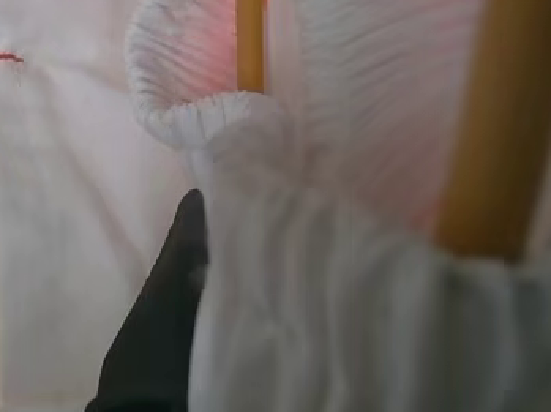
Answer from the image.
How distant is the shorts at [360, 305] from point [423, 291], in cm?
Approximately 0.8 centimetres

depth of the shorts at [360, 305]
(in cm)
Approximately 8.3 centimetres

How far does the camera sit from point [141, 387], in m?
Approximately 0.068 metres

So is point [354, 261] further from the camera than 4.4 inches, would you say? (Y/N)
N

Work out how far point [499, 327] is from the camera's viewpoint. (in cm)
Approximately 8.2 centimetres

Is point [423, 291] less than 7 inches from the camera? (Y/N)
Y

